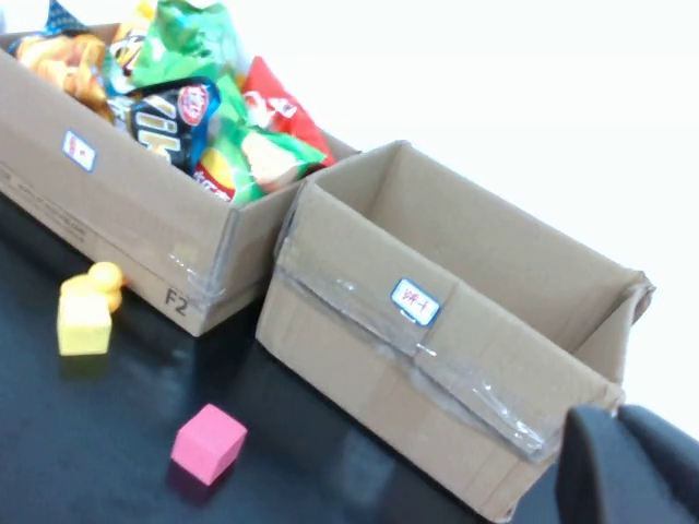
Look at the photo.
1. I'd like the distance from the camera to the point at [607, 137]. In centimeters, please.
61.9 centimeters.
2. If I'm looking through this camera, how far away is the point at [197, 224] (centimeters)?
52.3 centimeters.
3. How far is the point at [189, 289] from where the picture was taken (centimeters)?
55.9 centimeters.
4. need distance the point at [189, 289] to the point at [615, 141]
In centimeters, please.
40.8 centimeters.
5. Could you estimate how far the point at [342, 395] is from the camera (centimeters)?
57.0 centimeters.
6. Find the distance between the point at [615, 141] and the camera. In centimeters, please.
61.7 centimeters.
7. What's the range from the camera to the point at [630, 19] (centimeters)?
57.8 centimeters.
